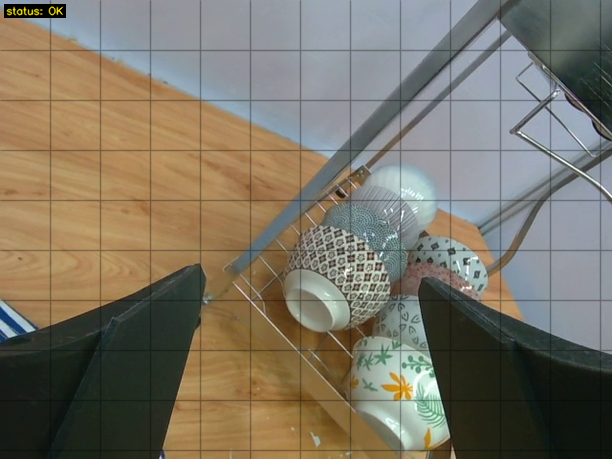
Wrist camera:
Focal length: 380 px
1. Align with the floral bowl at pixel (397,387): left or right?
right
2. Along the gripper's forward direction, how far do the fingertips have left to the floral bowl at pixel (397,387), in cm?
1.9
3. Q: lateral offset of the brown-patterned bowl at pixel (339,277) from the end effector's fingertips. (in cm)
right by 2.4
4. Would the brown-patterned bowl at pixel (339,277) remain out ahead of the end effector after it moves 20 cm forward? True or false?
False
